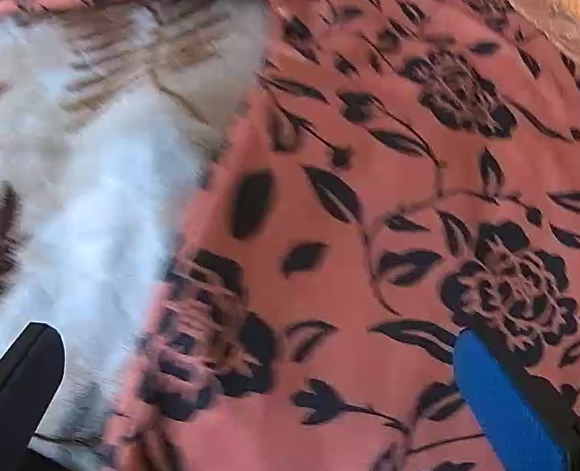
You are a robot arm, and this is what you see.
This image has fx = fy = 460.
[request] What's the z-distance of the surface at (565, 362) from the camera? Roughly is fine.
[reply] ~19 cm
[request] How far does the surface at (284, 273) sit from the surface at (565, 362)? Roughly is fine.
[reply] ~14 cm
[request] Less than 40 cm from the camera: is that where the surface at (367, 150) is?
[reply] Yep
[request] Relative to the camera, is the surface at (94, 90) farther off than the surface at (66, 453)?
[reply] Yep
